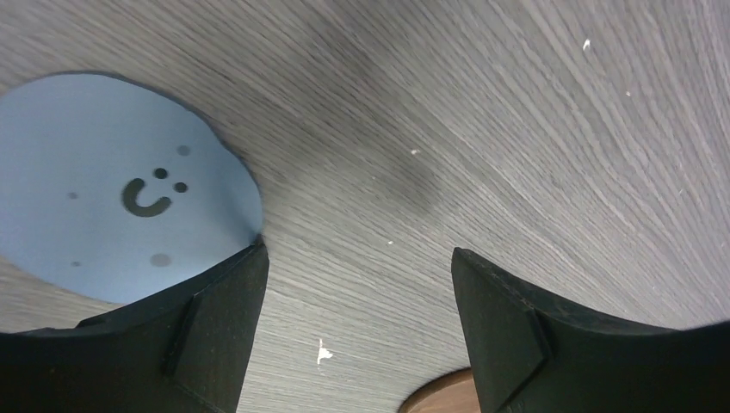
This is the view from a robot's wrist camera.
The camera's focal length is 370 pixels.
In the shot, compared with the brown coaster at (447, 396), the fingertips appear higher.
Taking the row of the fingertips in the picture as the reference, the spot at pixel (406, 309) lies below it.
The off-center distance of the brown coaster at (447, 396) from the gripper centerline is 6.3 centimeters to the right.
